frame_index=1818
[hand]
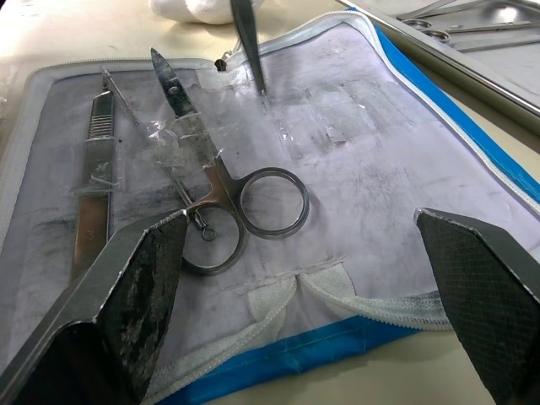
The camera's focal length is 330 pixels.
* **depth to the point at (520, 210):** 4.1 in
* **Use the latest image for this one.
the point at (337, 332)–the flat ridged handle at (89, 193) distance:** 3.5 in
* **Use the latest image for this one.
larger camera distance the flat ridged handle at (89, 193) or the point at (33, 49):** The point at (33, 49)
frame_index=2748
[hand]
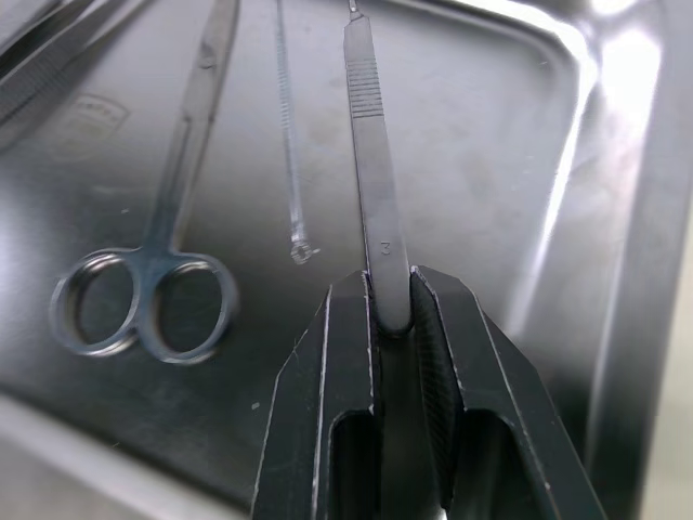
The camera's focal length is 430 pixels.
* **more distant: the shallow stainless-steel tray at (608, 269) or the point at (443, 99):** The point at (443, 99)
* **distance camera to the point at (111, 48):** 5.7 in
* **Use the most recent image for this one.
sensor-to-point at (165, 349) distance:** 4.0 in
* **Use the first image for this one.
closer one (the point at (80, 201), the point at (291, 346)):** The point at (291, 346)
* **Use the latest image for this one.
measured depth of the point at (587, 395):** 3.7 in
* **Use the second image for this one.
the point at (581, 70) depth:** 5.2 in
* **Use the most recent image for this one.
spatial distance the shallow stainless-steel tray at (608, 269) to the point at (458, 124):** 2.4 in
